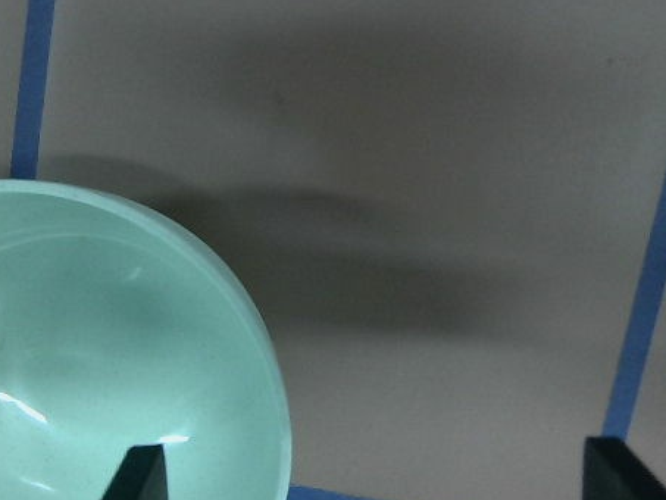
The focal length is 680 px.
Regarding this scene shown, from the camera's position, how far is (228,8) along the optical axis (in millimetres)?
230

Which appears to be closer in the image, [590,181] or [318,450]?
[590,181]

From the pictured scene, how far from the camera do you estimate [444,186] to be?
0.794 ft

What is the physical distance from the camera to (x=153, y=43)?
234 mm

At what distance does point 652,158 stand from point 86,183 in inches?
7.95

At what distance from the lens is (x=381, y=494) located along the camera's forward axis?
0.888 ft

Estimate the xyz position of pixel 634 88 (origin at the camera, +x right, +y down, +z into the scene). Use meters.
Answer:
(0.103, -0.055, 0.233)

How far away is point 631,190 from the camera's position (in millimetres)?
241

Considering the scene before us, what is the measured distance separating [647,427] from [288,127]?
0.173m

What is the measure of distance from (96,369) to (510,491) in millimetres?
164

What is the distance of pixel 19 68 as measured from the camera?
9.36 inches

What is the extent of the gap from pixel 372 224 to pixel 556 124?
7.3cm

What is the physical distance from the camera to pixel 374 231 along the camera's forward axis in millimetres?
247

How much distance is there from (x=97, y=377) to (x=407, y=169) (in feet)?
0.450

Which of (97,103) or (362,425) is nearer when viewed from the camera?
(97,103)

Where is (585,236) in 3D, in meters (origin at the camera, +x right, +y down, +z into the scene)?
(0.090, -0.005, 0.245)

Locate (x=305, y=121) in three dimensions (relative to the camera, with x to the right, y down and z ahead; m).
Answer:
(-0.010, -0.045, 0.238)

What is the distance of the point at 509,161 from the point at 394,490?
133 millimetres

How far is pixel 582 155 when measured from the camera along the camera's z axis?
0.239 meters

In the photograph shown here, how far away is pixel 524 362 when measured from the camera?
25.7 centimetres
